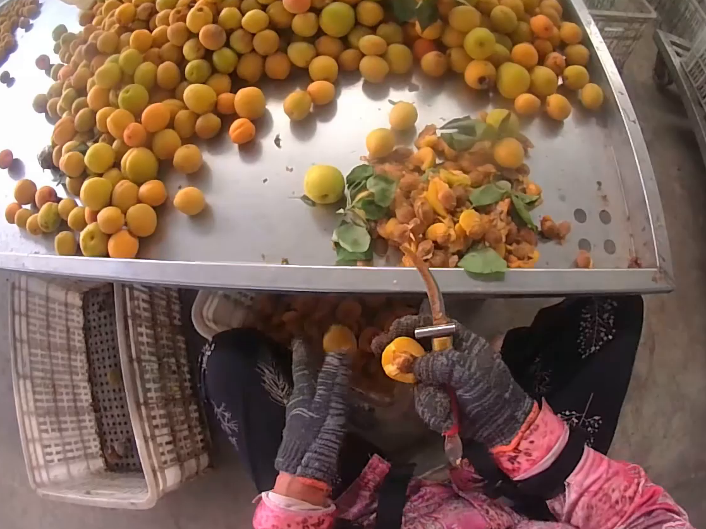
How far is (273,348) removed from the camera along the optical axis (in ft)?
1.465

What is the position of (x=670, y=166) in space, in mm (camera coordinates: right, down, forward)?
(863, -247, 759)

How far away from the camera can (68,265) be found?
0.406 metres

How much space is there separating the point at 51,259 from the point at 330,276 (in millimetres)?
382

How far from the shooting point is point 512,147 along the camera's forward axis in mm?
418

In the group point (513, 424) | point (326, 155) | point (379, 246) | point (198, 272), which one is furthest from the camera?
point (326, 155)

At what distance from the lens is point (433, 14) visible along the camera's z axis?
0.433 meters

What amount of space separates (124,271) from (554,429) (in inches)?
19.11

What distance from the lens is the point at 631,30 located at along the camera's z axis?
709 mm

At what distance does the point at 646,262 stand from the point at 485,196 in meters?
0.229

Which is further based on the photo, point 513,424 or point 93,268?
point 93,268

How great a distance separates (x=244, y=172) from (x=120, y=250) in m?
0.190

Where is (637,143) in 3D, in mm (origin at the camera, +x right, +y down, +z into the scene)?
(372, -150, 385)

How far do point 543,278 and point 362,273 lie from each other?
0.186 metres

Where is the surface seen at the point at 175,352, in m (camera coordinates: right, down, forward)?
(-0.362, 0.185, 0.728)

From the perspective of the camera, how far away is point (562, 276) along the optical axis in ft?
1.187

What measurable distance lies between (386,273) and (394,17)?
37.4cm

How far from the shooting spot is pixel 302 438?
311 mm

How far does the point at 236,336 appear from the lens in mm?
434

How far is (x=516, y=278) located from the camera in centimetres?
36.5

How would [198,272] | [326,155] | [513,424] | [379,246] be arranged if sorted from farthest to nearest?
[326,155], [379,246], [198,272], [513,424]

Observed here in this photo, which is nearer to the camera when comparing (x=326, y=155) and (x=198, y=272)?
(x=198, y=272)

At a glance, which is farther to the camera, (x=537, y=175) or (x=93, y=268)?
(x=537, y=175)
